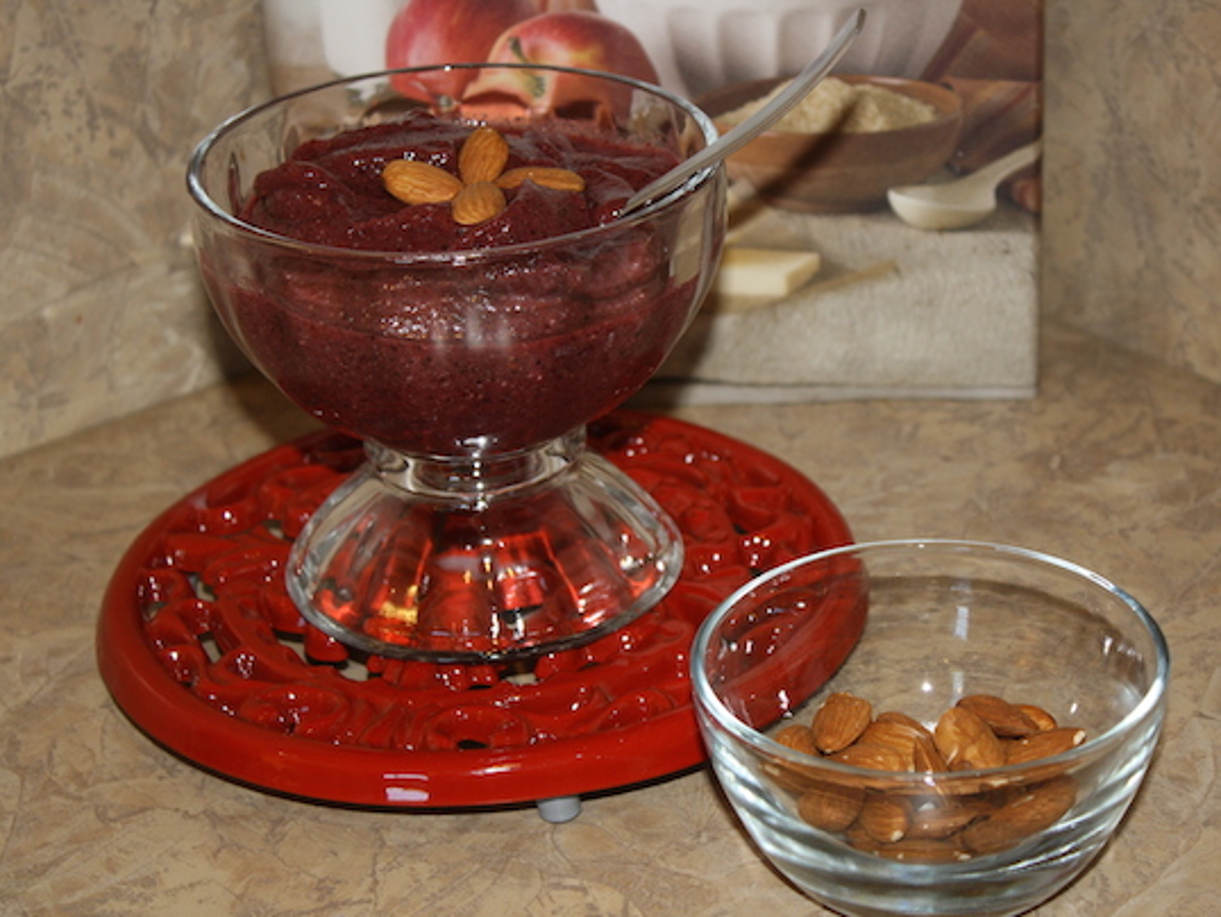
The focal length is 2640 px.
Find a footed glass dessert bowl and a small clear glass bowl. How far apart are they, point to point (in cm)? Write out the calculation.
Footed glass dessert bowl: pixel (466, 339), depth ≈ 61.2 cm
Small clear glass bowl: pixel (924, 672), depth ≈ 65.3 cm
Difference across the image ≈ 13.7 cm
Depth difference = 65.3 − 61.2 = 4.1 cm
Total distance = √(difference across the image² + depth difference²) = √(13.7² + 4.1²) = 14.3 cm
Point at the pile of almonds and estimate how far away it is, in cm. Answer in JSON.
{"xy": [931, 756], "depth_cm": 59.4}
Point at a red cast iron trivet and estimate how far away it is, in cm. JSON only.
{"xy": [411, 711], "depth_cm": 63.7}
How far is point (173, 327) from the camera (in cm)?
83.1
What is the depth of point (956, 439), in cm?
78.4
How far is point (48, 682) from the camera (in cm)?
68.3
